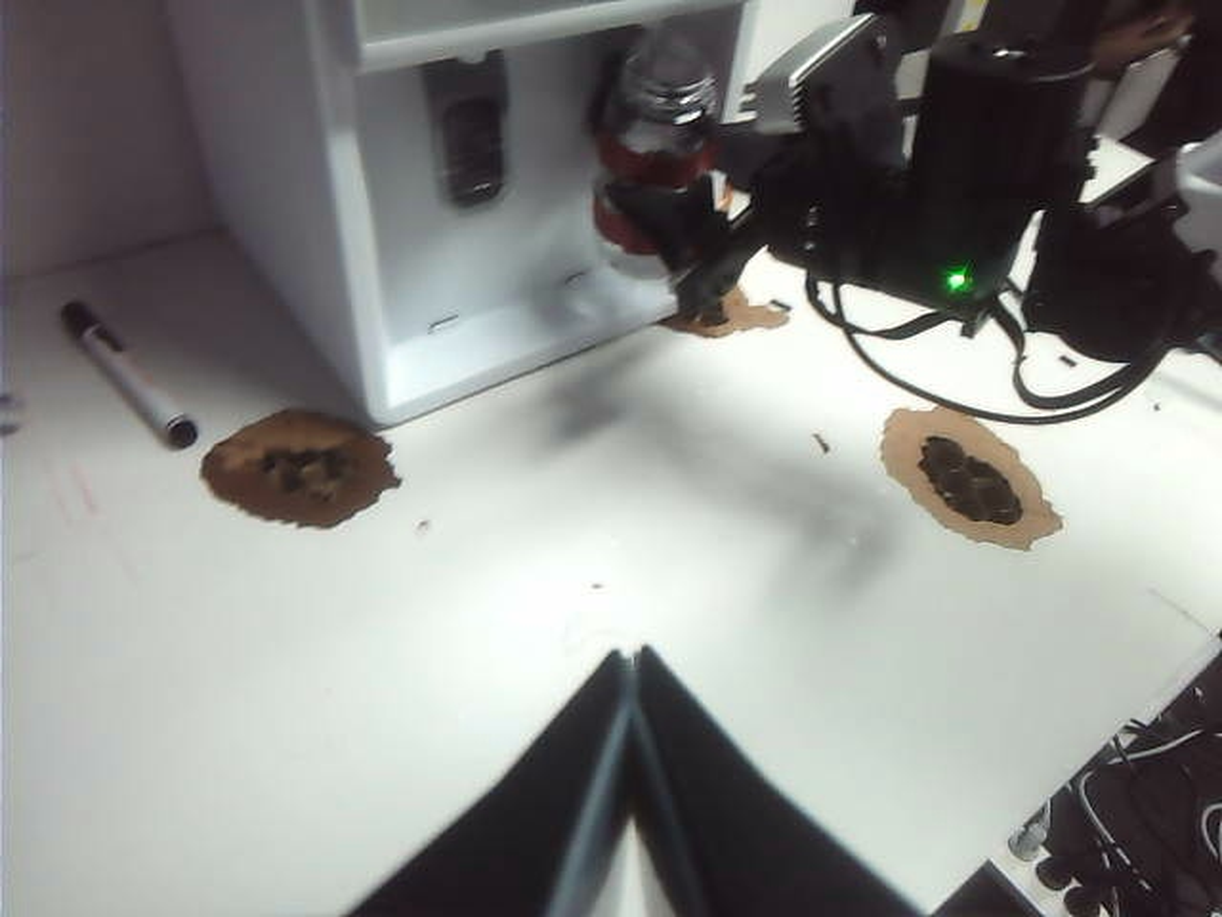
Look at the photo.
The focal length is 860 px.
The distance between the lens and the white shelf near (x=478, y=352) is 55.0 cm.
